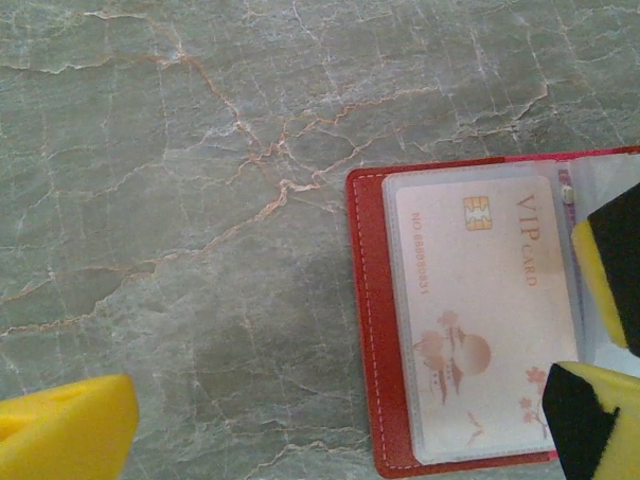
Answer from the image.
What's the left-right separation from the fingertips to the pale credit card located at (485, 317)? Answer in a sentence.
Measured sideways from the fingers, the position of the pale credit card located at (485, 317) is 4.8 cm right.

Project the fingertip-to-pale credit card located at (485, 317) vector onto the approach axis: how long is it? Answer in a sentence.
Along the gripper's pointing direction, the pale credit card located at (485, 317) lies ahead of the fingertips by 4.3 cm.

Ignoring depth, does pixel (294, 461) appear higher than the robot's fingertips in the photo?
No.

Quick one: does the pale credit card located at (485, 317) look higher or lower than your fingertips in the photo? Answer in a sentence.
The pale credit card located at (485, 317) is higher in the photo.

